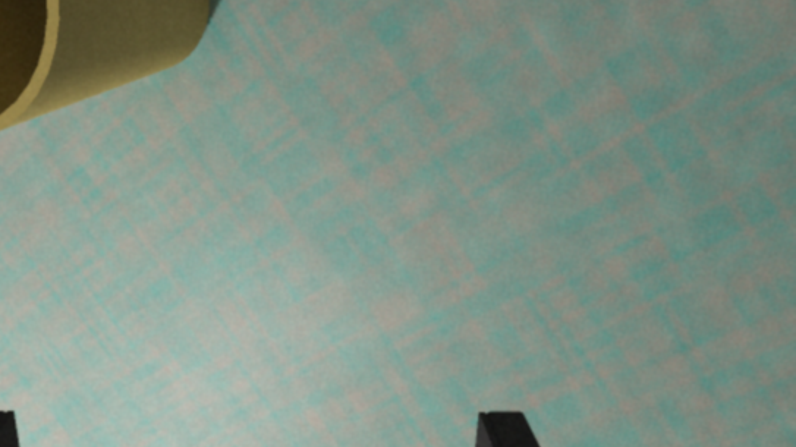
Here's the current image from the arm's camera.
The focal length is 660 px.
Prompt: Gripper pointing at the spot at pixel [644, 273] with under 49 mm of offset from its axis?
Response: no

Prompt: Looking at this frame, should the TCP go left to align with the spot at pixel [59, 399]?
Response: yes

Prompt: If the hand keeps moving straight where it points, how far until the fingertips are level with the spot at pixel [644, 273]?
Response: 101 mm

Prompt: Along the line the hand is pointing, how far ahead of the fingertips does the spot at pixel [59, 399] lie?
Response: 170 mm

